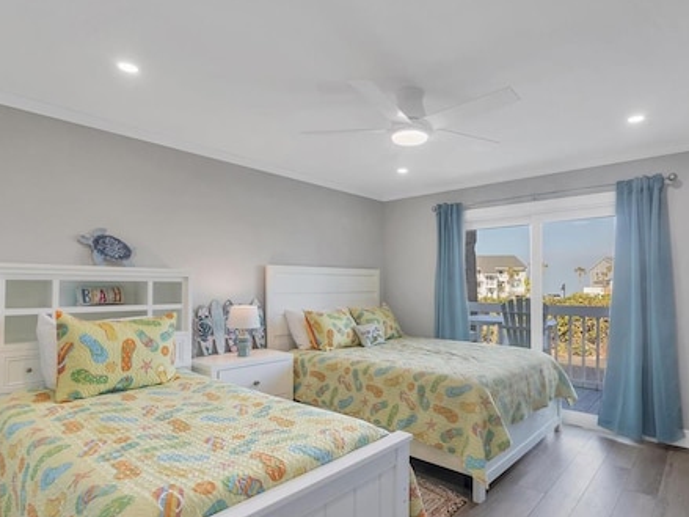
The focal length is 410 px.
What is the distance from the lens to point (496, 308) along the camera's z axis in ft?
14.3

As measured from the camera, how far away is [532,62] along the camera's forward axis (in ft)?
6.79

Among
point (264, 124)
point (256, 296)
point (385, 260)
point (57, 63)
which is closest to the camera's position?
point (57, 63)

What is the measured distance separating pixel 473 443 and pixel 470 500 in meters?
0.38

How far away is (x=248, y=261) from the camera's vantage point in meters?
3.94

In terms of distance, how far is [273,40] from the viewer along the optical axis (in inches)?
78.3

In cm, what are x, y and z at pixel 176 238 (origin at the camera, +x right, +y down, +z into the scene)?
(-132, -15, 344)

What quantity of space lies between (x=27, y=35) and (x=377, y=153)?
2307mm

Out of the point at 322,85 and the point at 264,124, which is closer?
the point at 322,85

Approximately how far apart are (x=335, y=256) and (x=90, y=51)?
2.99m

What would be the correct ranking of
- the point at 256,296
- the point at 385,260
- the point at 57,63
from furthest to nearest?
the point at 385,260
the point at 256,296
the point at 57,63

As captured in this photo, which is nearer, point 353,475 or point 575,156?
point 353,475

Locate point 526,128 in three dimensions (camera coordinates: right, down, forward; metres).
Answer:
(1.32, -0.93, 2.92)

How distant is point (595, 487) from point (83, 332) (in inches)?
127

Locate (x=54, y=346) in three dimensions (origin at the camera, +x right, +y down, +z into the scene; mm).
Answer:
(-1569, 486, 2378)

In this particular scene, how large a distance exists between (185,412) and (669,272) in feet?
11.9

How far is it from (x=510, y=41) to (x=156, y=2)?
154 cm

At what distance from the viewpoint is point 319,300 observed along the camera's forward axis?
14.6 feet

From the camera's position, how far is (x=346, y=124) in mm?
2991

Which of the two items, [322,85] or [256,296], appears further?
[256,296]

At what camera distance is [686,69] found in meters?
2.08

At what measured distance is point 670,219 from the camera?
126 inches

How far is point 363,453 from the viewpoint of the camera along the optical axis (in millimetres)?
1596
